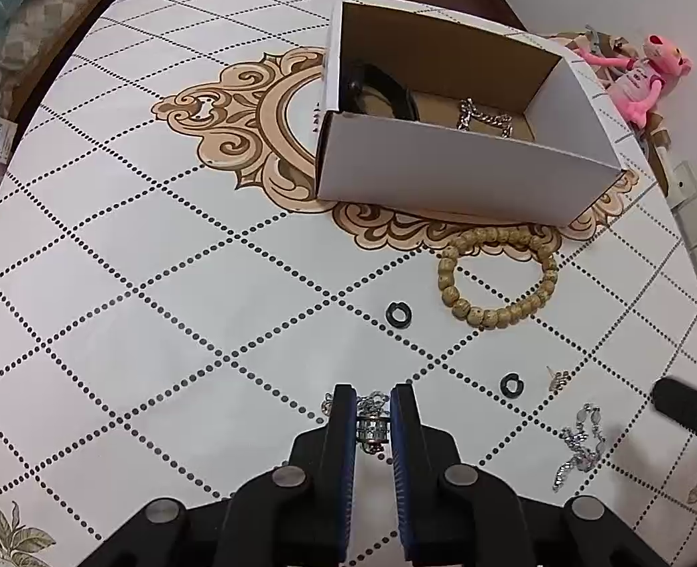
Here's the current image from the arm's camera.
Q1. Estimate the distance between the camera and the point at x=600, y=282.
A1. Approx. 25.1 centimetres

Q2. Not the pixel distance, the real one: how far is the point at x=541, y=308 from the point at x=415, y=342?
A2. Approx. 8.8 centimetres

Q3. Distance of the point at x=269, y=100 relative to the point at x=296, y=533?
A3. Approx. 27.2 centimetres

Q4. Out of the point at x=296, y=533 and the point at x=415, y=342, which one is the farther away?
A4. The point at x=415, y=342

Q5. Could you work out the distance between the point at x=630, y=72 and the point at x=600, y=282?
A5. Approx. 73.1 centimetres

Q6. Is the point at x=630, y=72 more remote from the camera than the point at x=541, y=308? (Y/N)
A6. Y

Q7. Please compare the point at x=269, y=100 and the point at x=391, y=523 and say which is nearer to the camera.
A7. The point at x=391, y=523

